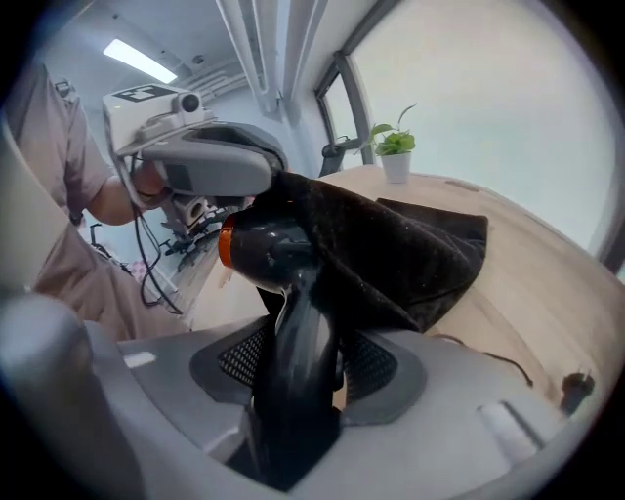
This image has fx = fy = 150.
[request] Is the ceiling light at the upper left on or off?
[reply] On
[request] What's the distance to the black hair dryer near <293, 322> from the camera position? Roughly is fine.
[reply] 9 centimetres
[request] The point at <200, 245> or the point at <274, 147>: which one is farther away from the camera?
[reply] the point at <200, 245>
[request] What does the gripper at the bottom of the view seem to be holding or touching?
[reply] It is holding the handle of a black hair dryer.
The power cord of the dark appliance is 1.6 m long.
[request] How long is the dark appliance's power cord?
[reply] 1.6 m
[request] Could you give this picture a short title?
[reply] Hair dryer and dark cloth at work
